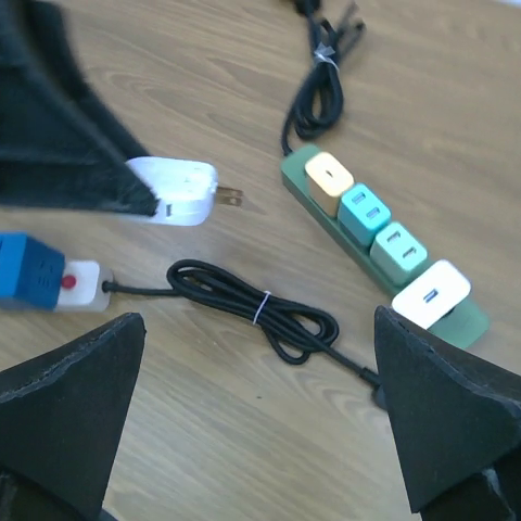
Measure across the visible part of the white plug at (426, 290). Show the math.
Real span ≈ 3.3 cm
Edges: (416, 277), (446, 313)
Span in pixels = sqrt((446 - 416)^2 + (313 - 277)^2) = 47 px
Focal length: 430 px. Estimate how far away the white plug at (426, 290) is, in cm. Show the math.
Depth = focal length * real span / span in pixels = 430 * 3.3 / 47 = 30.2 cm
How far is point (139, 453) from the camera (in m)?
0.385
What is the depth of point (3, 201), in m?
0.198
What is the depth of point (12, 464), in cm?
7.5
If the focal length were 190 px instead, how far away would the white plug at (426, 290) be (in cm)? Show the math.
Depth = focal length * real span / span in pixels = 190 * 3.3 / 47 = 13.3 cm
